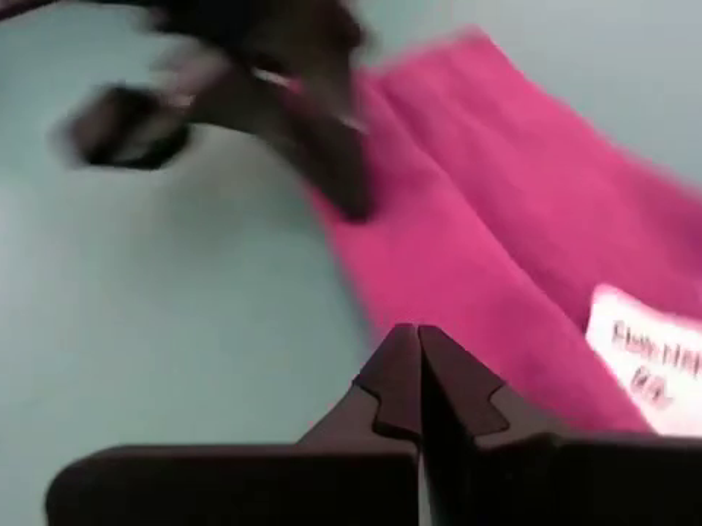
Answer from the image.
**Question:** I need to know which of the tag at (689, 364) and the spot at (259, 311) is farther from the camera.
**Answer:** The spot at (259, 311).

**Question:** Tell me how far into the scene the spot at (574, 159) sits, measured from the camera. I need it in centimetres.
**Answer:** 21.9 centimeters.

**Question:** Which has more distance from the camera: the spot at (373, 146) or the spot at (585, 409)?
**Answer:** The spot at (373, 146).

